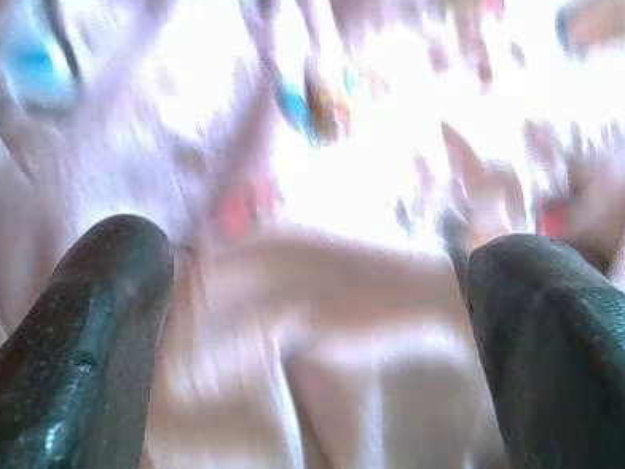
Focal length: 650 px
**Tell me which of the surface at x=219, y=82 and the surface at x=555, y=262 sits nearer to the lens.**
the surface at x=555, y=262

**Tell me which of the surface at x=11, y=86 and the surface at x=595, y=334 sits nearer to the lens.**
the surface at x=595, y=334

**Tell me which of the surface at x=287, y=307 and the surface at x=544, y=130 sits nearer to the lens.**
the surface at x=287, y=307

**what depth is the surface at x=278, y=117 at
Measure in cm.**
40.6 cm

**What's the length of the vector from the surface at x=287, y=307 to the surface at x=544, y=130 in cm?**
26.4 cm

**how far away is the surface at x=278, y=117 from the surface at x=11, y=86
Measure in cm.**
15.7 cm

